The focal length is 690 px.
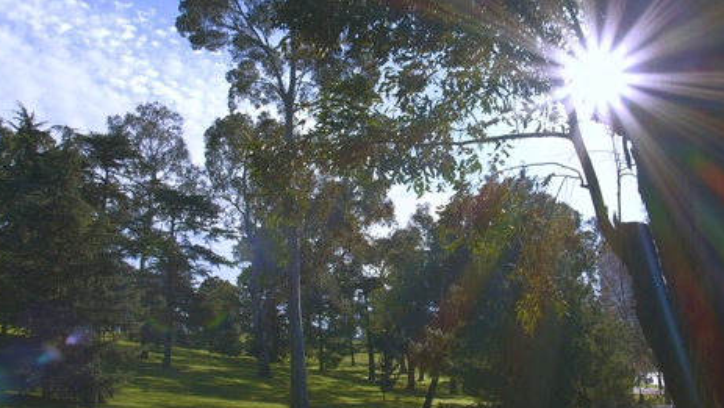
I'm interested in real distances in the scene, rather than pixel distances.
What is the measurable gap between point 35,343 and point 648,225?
26.0 meters

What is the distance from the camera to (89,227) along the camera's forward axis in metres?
28.9

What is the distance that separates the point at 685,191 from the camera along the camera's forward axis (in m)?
4.59

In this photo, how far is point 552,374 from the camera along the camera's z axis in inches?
868

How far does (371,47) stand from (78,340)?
76.0 ft

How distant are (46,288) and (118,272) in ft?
8.89

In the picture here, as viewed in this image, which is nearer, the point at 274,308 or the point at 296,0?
the point at 296,0

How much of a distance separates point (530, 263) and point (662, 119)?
393 centimetres

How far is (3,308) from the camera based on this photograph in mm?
28408

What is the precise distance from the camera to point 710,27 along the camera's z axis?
187 inches

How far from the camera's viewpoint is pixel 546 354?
21.3m

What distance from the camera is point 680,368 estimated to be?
4594 mm

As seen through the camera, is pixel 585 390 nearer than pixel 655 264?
No

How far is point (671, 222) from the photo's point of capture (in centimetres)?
467

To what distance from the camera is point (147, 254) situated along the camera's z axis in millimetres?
41061

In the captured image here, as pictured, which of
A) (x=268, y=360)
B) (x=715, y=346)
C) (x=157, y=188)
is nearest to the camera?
(x=715, y=346)

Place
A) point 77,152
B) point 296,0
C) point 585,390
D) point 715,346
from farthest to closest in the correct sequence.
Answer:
point 77,152, point 585,390, point 296,0, point 715,346

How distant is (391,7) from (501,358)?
17.0m

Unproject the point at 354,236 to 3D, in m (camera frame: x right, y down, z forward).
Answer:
(-0.37, 1.60, 33.80)

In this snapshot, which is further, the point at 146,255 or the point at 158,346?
the point at 158,346

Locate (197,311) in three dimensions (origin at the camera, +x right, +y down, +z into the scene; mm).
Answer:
(-10480, 6883, 44771)

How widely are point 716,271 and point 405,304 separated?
44.2 meters

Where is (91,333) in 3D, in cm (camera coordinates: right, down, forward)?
(-1051, 504, 2744)
